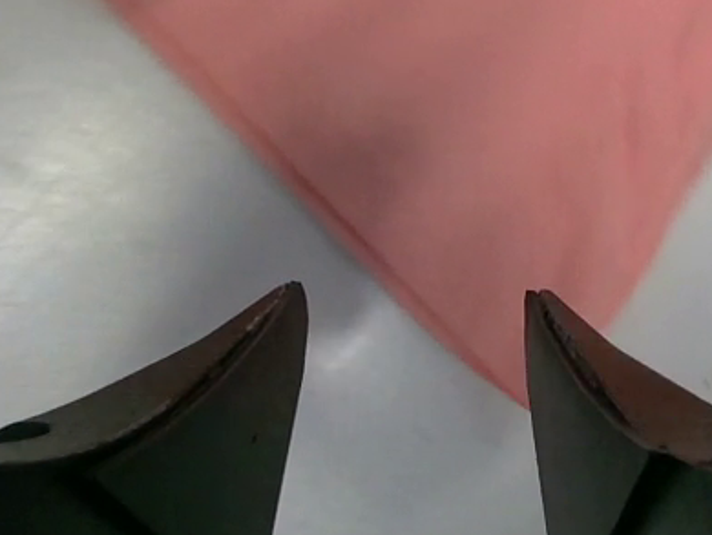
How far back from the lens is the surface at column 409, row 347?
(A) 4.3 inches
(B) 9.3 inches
B

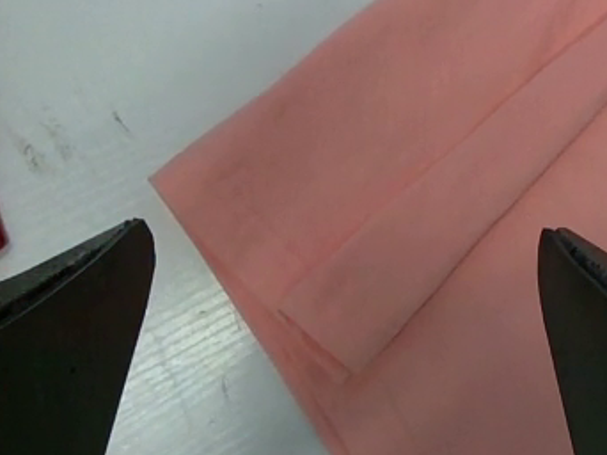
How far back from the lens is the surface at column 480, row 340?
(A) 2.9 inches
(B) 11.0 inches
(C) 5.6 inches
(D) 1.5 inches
B

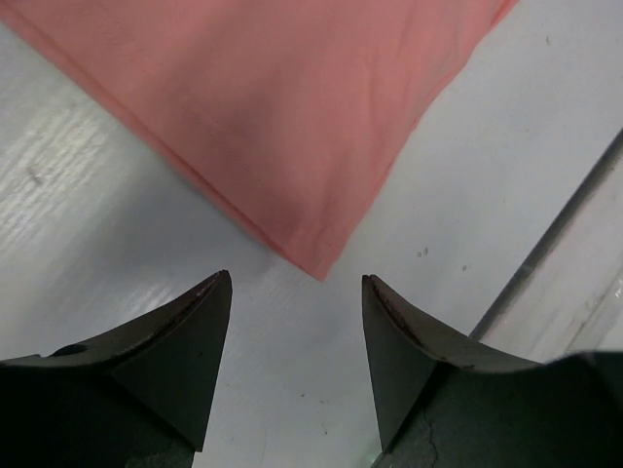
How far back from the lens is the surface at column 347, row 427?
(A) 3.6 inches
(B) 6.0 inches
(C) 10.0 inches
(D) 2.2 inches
C

